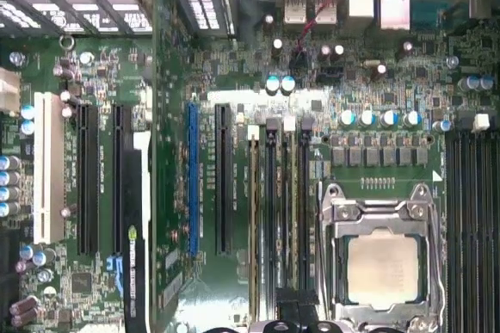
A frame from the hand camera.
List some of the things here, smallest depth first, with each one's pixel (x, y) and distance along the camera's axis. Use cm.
1. white expansion slot: [49, 122]; 19.3 cm
2. cylindrical capacitor: [18, 321]; 19.3 cm
3. cylindrical capacitor: [20, 307]; 19.4 cm
4. cylindrical capacitor: [59, 71]; 19.6 cm
5. cylindrical capacitor: [43, 257]; 19.7 cm
6. black expansion slot: [87, 115]; 19.9 cm
7. cylindrical capacitor: [277, 45]; 20.1 cm
8. black expansion slot: [122, 133]; 20.1 cm
9. blue expansion slot: [193, 110]; 20.3 cm
10. cylindrical capacitor: [46, 275]; 20.3 cm
11. cylindrical capacitor: [273, 83]; 20.4 cm
12. cylindrical capacitor: [287, 86]; 20.4 cm
13. cylindrical capacitor: [367, 117]; 20.6 cm
14. cylindrical capacitor: [389, 118]; 20.6 cm
15. cylindrical capacitor: [412, 119]; 20.7 cm
16. black expansion slot: [224, 201]; 20.7 cm
17. cylindrical capacitor: [444, 126]; 20.8 cm
18. cylindrical capacitor: [470, 83]; 20.8 cm

